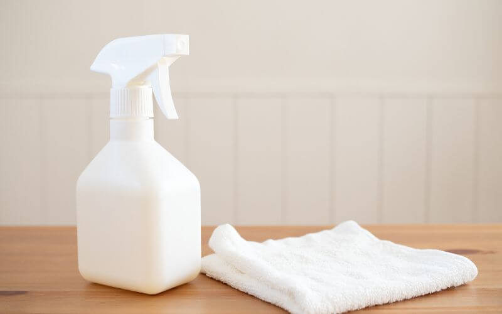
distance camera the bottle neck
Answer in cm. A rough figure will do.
64 centimeters.
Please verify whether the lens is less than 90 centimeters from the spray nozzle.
Yes.
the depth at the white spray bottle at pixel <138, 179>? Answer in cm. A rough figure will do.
62 centimeters.
